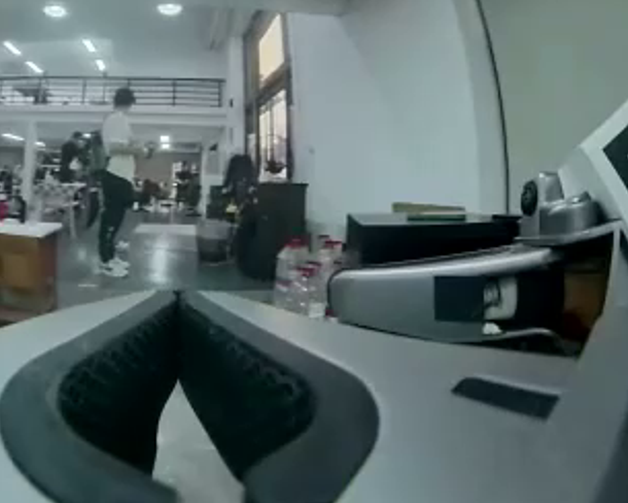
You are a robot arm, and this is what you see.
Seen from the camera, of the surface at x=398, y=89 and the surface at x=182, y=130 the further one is the surface at x=182, y=130.
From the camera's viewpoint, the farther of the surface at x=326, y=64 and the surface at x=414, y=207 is the surface at x=326, y=64.
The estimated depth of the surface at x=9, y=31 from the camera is one hundred seventy-five centimetres.
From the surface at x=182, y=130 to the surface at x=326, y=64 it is two hundred fifteen centimetres.
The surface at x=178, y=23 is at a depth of three hundred twenty centimetres.
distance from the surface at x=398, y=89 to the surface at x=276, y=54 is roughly two hundred thirty-two centimetres
